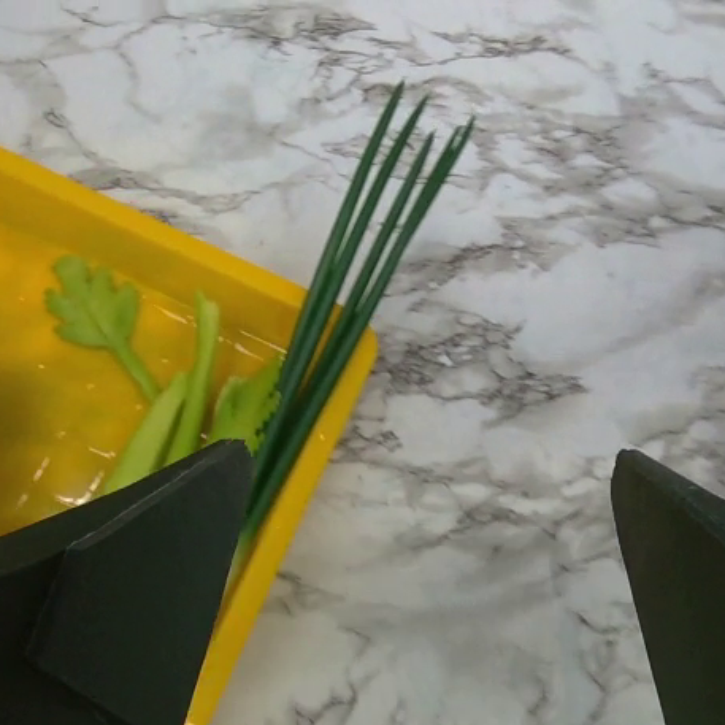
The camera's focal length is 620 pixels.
> Side of the yellow tray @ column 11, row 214 with respect to the end effector: left or right? Reply in plain English.
Left, I think.
> Would moving the gripper 8 centimetres in its pointing direction leave it still before the yellow tray? (Y/N)
Y
